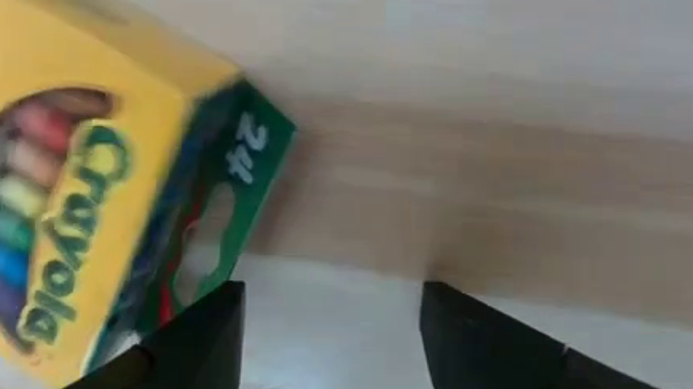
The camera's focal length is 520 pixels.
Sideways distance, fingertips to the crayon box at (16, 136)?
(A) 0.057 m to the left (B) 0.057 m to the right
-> A
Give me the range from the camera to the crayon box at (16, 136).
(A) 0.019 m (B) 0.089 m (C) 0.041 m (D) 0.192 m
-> B
